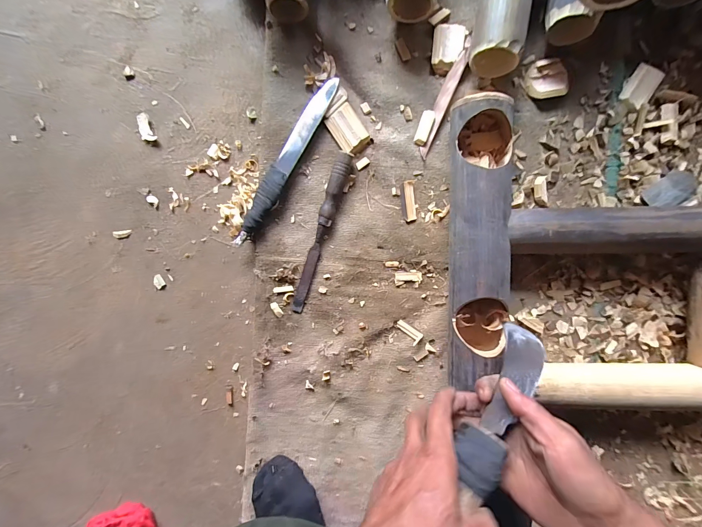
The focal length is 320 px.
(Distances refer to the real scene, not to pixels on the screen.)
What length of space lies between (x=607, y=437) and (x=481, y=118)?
510 mm

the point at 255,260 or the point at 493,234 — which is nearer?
the point at 493,234

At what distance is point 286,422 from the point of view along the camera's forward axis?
49.2 cm

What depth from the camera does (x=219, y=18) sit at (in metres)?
0.475

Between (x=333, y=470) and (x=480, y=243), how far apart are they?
16.02 inches

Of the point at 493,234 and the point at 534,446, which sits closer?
the point at 534,446

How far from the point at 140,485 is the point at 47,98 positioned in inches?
24.65

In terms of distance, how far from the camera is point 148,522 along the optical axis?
48.4 centimetres

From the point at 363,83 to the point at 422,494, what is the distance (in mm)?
490

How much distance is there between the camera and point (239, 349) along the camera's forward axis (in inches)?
19.46

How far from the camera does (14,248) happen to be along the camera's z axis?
49.3 cm

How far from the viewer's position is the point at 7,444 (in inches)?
19.58

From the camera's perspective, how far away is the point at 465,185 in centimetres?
41.2

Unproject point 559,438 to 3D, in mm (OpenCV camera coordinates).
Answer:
(175, 147, 269)

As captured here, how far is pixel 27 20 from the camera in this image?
47.8 centimetres

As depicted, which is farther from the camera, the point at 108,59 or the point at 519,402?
the point at 108,59

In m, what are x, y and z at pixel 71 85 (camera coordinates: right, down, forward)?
(-0.432, -0.274, 0.484)

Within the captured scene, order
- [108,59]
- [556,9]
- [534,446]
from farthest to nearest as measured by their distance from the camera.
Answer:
1. [108,59]
2. [556,9]
3. [534,446]

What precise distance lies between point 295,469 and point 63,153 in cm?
60.4

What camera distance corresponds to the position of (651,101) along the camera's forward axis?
0.459 metres

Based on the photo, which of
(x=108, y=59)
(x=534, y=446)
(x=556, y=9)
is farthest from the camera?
(x=108, y=59)

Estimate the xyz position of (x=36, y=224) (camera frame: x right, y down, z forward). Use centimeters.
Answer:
(-50.9, -6.3, 50.6)

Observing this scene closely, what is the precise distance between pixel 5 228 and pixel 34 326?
0.162 m
